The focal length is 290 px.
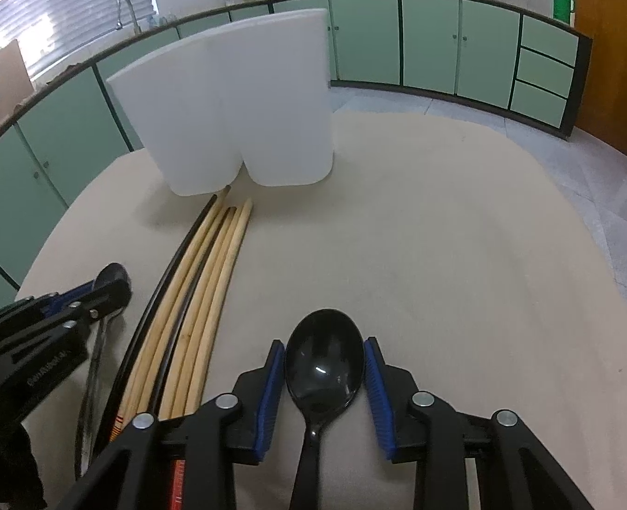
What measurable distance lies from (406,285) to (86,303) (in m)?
0.17

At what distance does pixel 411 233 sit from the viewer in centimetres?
16.3

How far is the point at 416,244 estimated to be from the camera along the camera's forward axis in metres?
0.16

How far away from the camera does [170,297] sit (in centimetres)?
15.1

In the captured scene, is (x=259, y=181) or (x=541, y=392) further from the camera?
(x=259, y=181)

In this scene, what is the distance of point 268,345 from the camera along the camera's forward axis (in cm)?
13.1

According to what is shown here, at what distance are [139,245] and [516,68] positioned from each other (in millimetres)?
1959

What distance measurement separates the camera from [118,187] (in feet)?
0.91

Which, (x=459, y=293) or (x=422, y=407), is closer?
(x=422, y=407)

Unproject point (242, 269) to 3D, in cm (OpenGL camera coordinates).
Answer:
(-4.1, -0.8, -16.4)

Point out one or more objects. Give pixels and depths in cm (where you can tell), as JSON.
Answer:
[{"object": "thin metal spoon", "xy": [101, 329]}, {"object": "beige table", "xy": [463, 259], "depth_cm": 14.6}, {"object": "white holder", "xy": [240, 106], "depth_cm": 16.0}, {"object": "chopsticks", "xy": [203, 306], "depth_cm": 14.7}, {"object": "black spoon", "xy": [324, 366], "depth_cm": 10.1}]

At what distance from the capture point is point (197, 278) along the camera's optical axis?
0.538 feet

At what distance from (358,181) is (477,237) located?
0.305ft

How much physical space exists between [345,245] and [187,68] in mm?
145

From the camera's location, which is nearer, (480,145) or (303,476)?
(303,476)

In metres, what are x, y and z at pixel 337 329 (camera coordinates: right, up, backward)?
(0.009, -0.029, -0.110)

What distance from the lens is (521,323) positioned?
115 millimetres

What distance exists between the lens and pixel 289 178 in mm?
205
